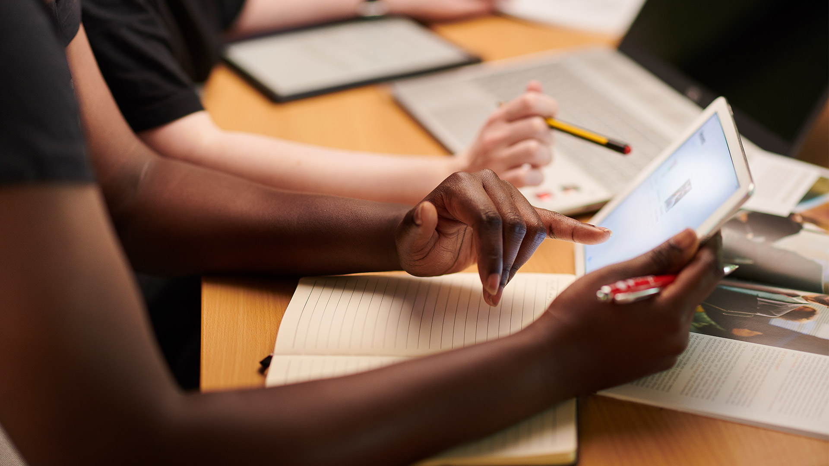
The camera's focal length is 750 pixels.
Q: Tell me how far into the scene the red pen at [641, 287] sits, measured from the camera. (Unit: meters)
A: 0.501
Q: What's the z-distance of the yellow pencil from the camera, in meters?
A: 0.731
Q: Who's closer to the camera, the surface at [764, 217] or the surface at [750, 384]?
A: surface at [750, 384]
